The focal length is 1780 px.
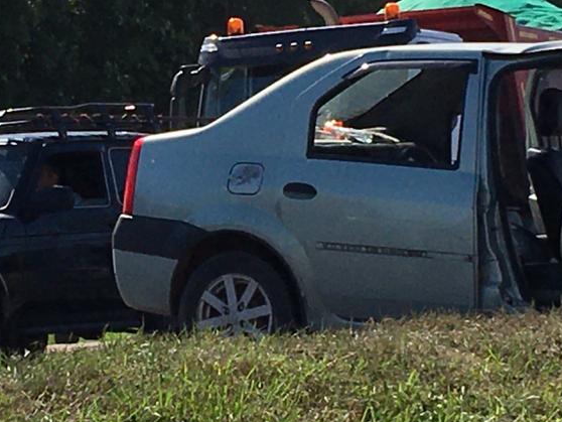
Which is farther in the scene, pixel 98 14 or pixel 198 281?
pixel 98 14

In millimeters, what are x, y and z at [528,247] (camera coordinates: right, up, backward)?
(1392, -203, -10097)

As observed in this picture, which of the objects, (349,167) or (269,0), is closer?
(349,167)

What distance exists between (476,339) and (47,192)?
16.3 ft

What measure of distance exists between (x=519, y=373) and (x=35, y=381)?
2091 millimetres

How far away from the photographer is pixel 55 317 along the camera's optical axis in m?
12.4

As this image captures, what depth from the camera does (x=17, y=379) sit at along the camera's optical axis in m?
7.86

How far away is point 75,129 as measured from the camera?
43.8 ft

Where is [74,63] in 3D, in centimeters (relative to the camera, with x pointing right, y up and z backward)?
(-305, 217, -2606)

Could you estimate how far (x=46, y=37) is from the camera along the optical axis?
83.0ft

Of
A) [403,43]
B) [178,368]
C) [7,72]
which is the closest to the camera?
[178,368]

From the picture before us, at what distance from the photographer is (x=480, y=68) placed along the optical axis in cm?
984

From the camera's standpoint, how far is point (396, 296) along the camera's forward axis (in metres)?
9.74

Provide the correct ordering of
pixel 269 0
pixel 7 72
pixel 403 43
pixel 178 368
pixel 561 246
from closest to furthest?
pixel 178 368
pixel 561 246
pixel 403 43
pixel 7 72
pixel 269 0

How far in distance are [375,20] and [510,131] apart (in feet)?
19.9

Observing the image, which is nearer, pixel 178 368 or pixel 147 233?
pixel 178 368

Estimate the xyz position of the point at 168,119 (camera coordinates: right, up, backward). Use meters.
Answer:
(-0.88, 0.72, -13.92)

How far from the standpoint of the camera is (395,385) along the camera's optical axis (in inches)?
298

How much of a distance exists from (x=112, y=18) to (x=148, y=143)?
58.0 feet

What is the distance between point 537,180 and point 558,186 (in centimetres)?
14

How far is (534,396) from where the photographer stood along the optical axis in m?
7.32

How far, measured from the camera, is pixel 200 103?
15370mm

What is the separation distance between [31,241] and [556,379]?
5.51 metres
